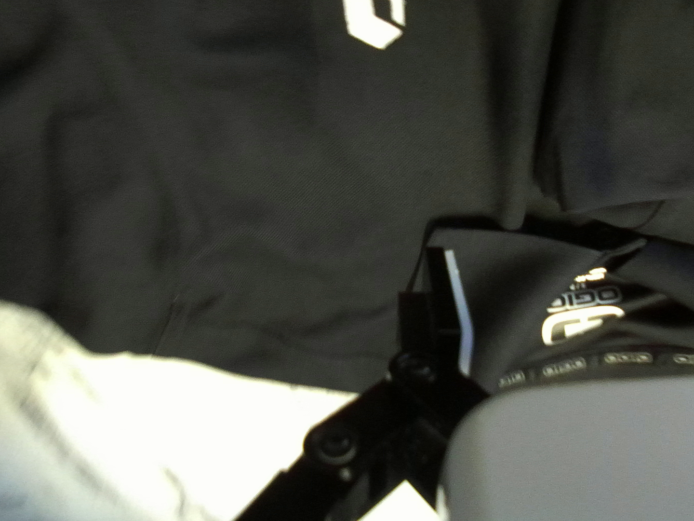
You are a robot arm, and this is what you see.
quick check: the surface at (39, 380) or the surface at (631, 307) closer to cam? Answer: The nearer one is the surface at (631, 307).
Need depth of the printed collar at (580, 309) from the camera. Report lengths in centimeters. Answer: 24.4 centimeters or so.
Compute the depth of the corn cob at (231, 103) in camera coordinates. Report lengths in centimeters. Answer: I can't tell, because I don't see any corn cob.
